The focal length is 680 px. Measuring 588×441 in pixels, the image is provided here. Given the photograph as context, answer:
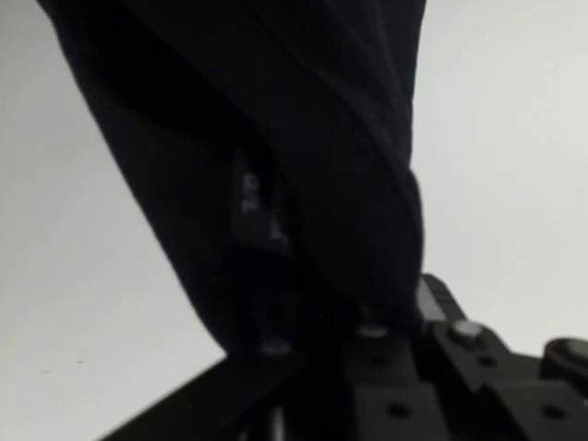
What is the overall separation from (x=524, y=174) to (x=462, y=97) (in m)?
0.139

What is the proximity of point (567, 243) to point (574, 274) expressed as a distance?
38 millimetres

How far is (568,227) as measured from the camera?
80.5cm

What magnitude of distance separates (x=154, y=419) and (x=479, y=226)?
782 mm

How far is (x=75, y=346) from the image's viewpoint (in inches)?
39.80

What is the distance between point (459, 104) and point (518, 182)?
136 mm

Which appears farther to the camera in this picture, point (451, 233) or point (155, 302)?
point (155, 302)

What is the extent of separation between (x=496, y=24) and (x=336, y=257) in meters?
0.841

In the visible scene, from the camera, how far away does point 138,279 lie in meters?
1.007

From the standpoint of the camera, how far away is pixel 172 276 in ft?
3.240

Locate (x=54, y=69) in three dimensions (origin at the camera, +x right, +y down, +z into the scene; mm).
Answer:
(-441, -277, 1218)

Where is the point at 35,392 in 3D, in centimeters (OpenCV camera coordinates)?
(-39.6, 26.4, 101.2)

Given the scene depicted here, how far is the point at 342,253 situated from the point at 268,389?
6.9 cm

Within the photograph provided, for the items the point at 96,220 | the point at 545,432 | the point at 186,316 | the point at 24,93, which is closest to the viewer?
the point at 545,432

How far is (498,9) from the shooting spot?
93.2 centimetres

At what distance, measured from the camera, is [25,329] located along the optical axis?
1.056 m

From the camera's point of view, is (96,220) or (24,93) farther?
(24,93)

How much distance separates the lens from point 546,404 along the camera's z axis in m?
0.103

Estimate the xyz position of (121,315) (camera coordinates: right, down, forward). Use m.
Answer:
(-0.259, 0.142, 0.998)

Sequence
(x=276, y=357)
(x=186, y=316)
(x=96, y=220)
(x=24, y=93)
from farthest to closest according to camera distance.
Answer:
(x=24, y=93), (x=96, y=220), (x=186, y=316), (x=276, y=357)

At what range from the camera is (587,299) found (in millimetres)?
770

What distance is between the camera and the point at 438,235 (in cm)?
86.2

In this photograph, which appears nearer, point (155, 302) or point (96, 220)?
point (155, 302)
